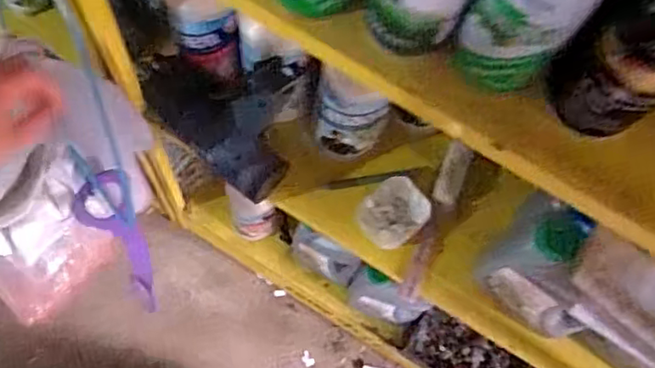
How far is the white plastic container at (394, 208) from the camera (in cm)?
79.9
